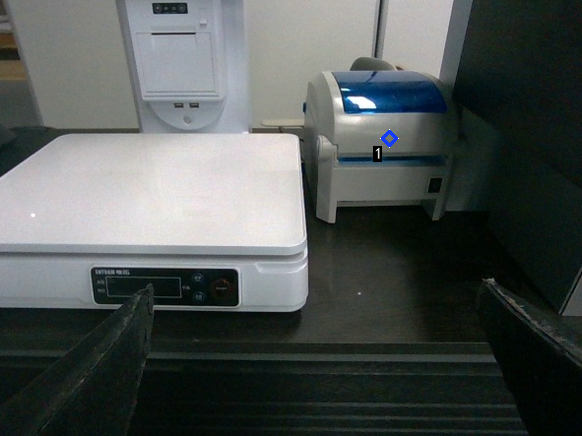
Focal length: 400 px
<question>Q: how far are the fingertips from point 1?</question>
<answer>41.2cm in a straight line.</answer>
